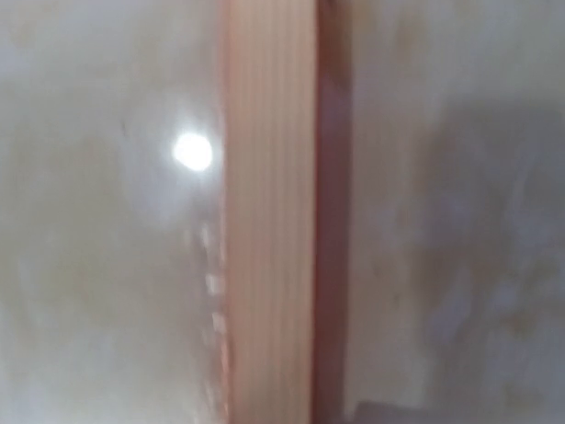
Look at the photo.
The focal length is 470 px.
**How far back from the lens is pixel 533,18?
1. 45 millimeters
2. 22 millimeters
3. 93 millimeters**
3

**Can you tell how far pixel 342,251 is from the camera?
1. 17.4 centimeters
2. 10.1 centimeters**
2

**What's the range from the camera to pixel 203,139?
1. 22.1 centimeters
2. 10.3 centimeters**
2

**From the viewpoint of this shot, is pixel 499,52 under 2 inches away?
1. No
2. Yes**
1

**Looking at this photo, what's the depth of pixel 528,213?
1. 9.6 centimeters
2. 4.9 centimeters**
1

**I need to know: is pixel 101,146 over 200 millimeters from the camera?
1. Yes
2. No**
2

